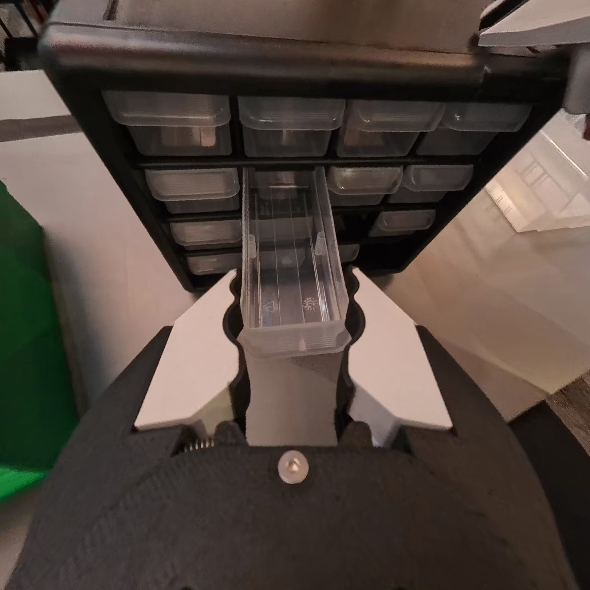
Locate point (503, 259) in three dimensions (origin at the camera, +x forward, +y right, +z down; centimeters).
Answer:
(35.8, 30.1, -5.2)

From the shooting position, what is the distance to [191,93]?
11.6 centimetres

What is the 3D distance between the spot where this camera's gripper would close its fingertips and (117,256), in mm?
255

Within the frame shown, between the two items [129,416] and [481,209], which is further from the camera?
[481,209]

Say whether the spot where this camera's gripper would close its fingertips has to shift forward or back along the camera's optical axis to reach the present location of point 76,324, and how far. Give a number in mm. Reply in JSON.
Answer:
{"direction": "forward", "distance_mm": 103}

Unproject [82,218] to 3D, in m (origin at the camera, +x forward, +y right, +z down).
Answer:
(0.309, -0.266, -0.096)

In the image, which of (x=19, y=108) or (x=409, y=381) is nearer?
(x=409, y=381)

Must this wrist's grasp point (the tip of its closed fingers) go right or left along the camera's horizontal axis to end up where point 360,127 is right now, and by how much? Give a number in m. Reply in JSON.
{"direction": "right", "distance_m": 0.037}

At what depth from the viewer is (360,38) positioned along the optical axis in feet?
0.388

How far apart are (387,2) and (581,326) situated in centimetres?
42.3

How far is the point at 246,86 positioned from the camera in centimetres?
11.2

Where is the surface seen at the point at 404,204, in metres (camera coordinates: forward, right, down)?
(0.221, 0.098, -0.081)

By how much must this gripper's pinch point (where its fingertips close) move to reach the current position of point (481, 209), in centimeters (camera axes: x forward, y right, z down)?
(24.9, 30.2, -12.3)

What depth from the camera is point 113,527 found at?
0.137 feet

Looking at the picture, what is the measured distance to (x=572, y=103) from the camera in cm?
13.6

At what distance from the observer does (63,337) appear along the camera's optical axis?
247 mm

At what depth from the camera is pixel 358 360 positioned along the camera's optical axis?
3.04 inches

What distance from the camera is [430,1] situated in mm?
147

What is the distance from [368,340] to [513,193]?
1.516 feet

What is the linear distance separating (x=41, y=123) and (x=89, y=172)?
0.436ft

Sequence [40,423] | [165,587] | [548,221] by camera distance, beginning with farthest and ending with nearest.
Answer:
[548,221], [40,423], [165,587]

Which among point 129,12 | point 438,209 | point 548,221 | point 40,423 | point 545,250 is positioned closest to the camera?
point 129,12

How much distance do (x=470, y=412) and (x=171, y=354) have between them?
8.6 centimetres

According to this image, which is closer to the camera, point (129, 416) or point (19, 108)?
point (129, 416)

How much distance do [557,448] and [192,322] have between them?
0.405 metres

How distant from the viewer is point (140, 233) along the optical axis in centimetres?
31.0

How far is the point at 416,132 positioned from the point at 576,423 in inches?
55.58
